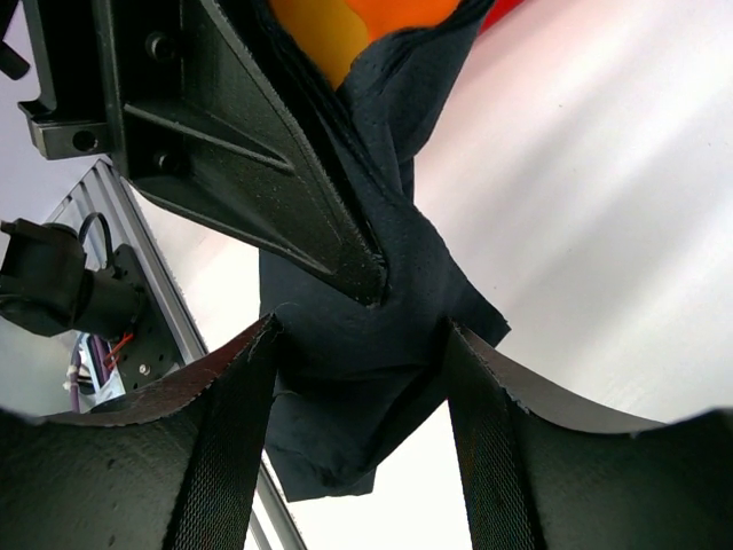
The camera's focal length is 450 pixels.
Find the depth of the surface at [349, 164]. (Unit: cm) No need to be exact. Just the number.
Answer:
10
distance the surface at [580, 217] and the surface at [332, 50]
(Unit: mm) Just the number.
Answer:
257
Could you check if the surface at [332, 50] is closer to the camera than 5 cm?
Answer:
no
